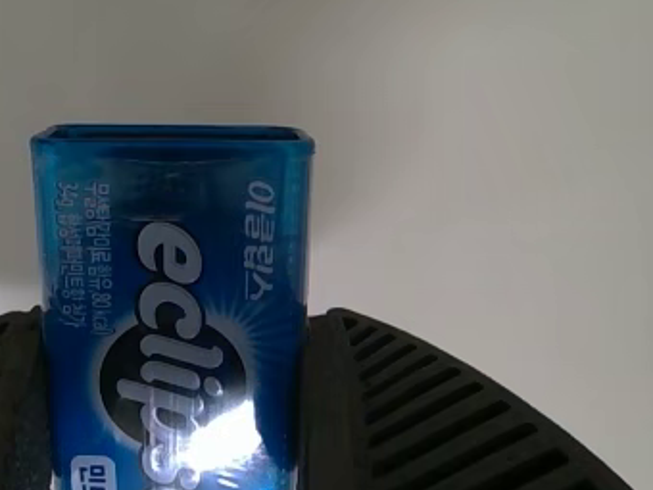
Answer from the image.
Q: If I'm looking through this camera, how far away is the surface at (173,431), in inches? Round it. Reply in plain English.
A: Looking through the camera, the surface at (173,431) is about 4 in away.
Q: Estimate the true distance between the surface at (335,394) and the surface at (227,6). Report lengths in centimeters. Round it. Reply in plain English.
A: A string stretched from the surface at (335,394) to the surface at (227,6) would measure 9 cm.
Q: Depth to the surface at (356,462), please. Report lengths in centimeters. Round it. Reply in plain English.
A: Looking through the camera, the surface at (356,462) is about 8 cm away.
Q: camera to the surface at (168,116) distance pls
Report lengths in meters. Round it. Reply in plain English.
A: The z-distance from the camera to the surface at (168,116) is 0.15 m.
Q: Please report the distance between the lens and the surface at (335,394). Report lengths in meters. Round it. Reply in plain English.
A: Measured from the camera, the surface at (335,394) is 0.10 m away.
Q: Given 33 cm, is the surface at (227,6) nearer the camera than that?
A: yes
